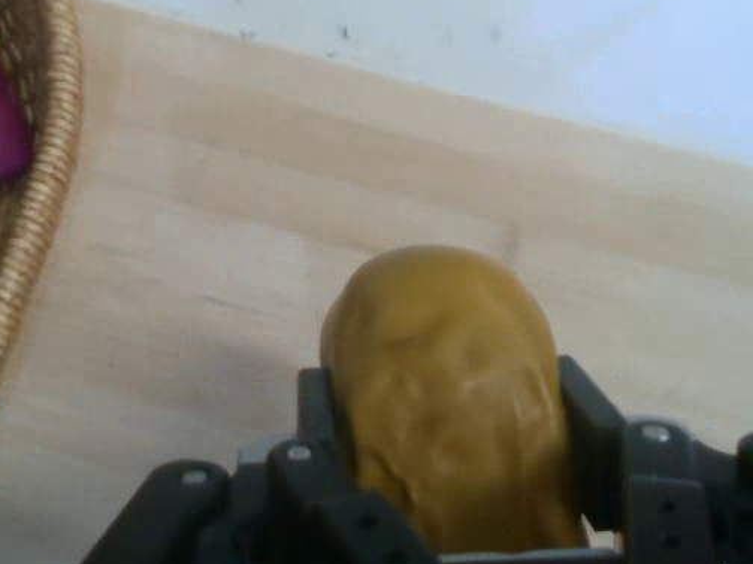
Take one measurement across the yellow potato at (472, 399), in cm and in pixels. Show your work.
Real size ≈ 3.8 cm
Edges: (346, 420), (557, 386)
Size in pixels = sqrt((557 - 346)^2 + (420 - 386)^2) = 214 px
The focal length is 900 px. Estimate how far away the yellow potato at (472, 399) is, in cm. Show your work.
Depth = focal length * real size / size in pixels = 900 * 3.8 / 214 = 16.0 cm
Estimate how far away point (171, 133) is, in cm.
33.8
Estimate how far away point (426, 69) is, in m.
0.351
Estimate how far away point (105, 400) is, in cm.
31.0
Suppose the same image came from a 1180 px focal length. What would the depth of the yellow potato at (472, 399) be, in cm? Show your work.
Depth = focal length * real size / size in pixels = 1180 * 3.8 / 214 = 21.0 cm
